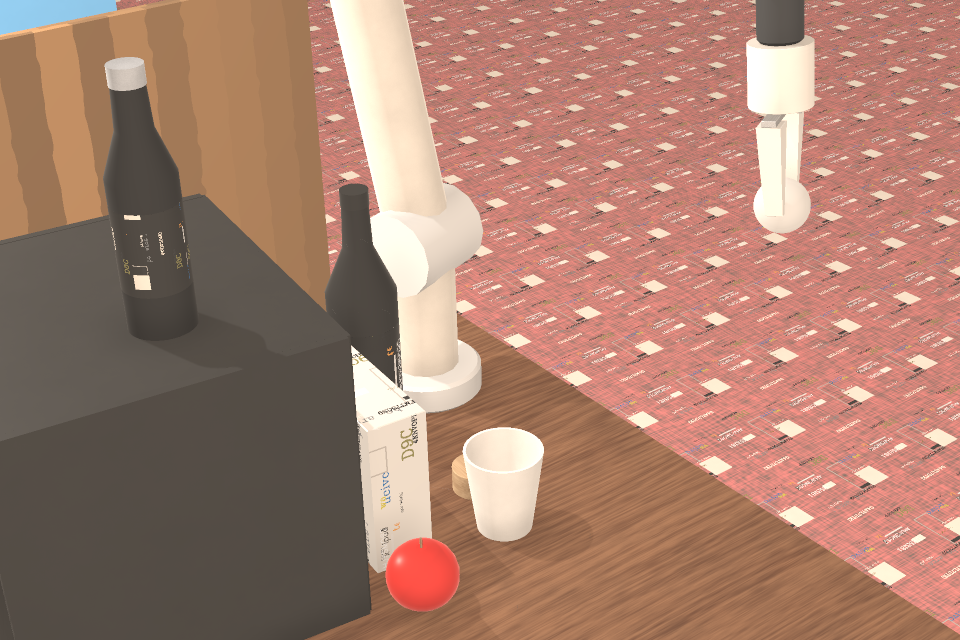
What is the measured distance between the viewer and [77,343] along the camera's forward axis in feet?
3.913

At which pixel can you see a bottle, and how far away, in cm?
(146, 213), 113.8 cm

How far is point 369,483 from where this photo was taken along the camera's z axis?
1.335 meters

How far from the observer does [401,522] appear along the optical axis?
1.373 meters

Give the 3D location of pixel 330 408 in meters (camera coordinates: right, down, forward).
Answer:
(-0.127, 0.075, 1.210)

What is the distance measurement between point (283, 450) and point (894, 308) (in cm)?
220.7

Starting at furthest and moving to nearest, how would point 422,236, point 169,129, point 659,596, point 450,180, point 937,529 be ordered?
point 450,180 > point 937,529 > point 169,129 > point 422,236 > point 659,596

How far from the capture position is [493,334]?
10.067ft

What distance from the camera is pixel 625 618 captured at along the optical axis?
4.328ft

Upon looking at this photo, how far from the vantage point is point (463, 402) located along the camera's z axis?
5.380ft

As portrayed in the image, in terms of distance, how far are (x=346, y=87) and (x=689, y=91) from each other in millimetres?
1058

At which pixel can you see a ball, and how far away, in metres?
(792, 208), 1.290 metres

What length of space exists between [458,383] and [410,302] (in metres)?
0.112

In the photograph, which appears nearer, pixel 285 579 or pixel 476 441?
pixel 285 579

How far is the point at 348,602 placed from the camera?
131.3cm

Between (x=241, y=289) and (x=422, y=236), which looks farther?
(x=422, y=236)

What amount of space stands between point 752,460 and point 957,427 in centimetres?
41.6

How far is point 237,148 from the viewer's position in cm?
194.9

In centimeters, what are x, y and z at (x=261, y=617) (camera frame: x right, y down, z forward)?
(-19.4, 26.4, 126.7)
